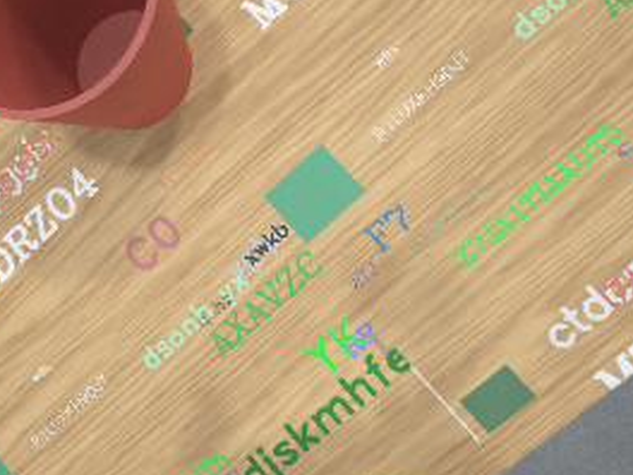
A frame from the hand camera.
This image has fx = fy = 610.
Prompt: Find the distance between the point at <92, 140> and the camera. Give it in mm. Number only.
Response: 283

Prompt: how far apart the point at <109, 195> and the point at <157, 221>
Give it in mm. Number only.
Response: 27

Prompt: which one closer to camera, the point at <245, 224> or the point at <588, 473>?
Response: point at <245, 224>

